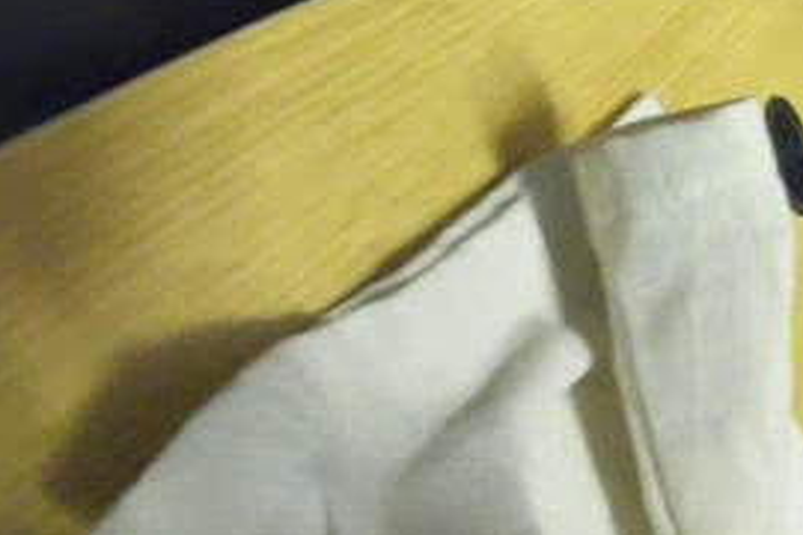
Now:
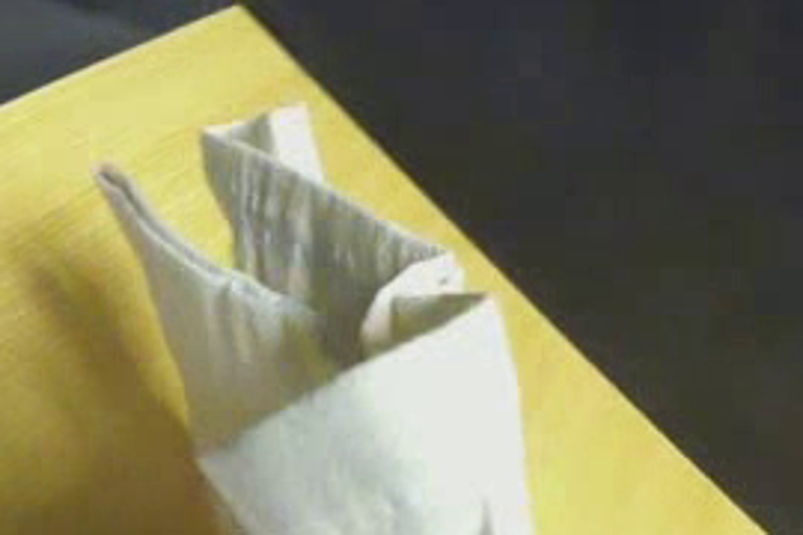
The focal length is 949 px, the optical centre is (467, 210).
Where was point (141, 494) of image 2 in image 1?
hidden
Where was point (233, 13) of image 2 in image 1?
out of view
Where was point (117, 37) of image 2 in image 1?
out of view
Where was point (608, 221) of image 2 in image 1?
out of view
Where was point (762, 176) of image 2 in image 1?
out of view
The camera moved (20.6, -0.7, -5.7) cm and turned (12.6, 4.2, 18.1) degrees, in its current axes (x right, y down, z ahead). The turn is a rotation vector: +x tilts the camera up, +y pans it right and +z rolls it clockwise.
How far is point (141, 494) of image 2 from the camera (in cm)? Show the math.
Match in image 1: hidden, so can't triangulate
Depth by eye ≈ 32.9 cm
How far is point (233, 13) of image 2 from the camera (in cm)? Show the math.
Match in image 1: out of view, so can't triangulate
Depth by eye ≈ 57.3 cm
